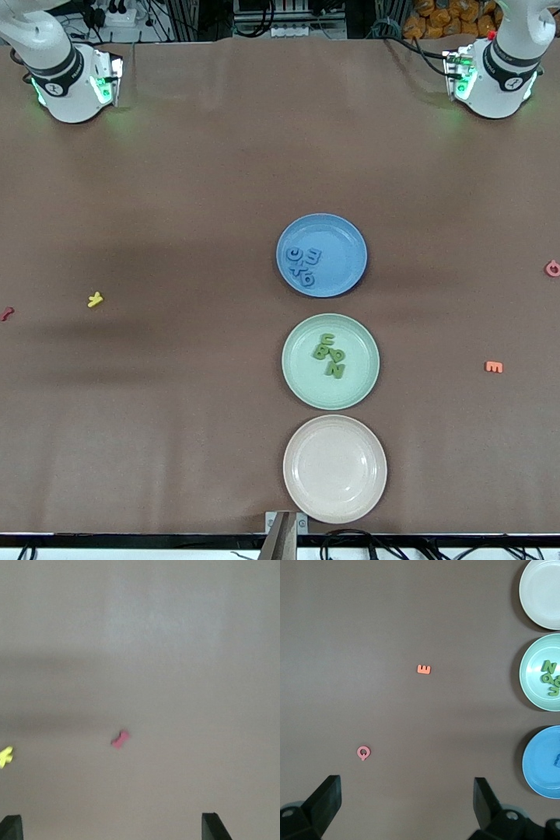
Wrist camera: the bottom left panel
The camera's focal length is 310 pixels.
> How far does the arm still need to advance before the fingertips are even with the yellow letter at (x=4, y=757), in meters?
0.361 meters
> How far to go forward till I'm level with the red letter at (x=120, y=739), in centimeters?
36.8 centimeters
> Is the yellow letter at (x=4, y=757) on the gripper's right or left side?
Left
